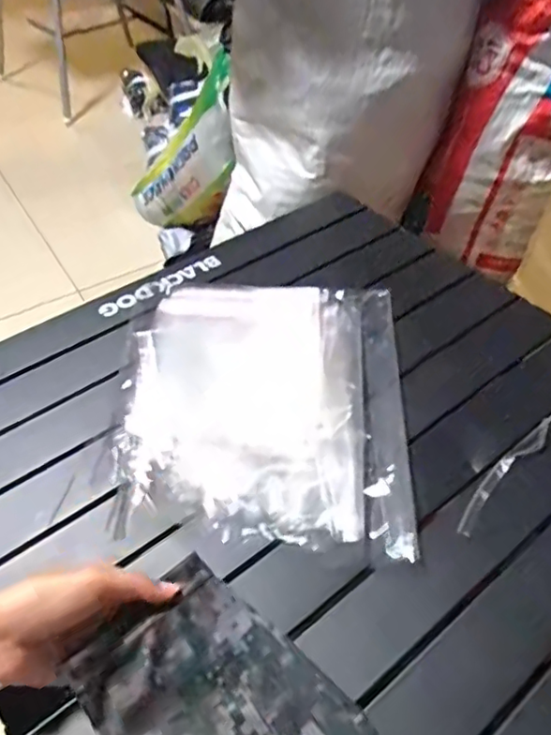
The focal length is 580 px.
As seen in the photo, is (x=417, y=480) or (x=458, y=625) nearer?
(x=458, y=625)

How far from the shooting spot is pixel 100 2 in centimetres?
228.5

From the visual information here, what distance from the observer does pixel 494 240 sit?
91.4 centimetres

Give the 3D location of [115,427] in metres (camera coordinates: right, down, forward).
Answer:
(-0.139, 0.053, 0.504)

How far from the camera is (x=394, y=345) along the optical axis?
57.2 cm

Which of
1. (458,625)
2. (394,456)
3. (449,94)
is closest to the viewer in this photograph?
(458,625)

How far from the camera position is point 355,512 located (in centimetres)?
44.7

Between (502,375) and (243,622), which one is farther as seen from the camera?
(502,375)

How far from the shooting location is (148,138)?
5.960ft

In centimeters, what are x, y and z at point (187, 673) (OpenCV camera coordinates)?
(-5.5, 19.1, 36.1)

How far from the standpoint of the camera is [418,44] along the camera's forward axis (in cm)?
74.6

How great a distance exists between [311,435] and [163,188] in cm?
110.7

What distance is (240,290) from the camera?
0.625 m

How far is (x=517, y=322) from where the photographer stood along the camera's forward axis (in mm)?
603

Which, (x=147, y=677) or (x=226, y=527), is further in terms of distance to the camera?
(x=226, y=527)

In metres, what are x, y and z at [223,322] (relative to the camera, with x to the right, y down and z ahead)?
(-0.053, -0.046, 0.586)

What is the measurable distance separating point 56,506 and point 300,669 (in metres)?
0.224

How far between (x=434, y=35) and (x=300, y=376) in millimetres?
512

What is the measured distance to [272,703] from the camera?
0.355 m

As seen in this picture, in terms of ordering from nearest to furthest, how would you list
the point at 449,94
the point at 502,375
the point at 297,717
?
1. the point at 297,717
2. the point at 502,375
3. the point at 449,94

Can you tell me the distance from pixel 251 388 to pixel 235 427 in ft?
0.150

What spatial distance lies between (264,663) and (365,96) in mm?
689

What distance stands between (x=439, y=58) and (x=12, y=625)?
31.53 inches
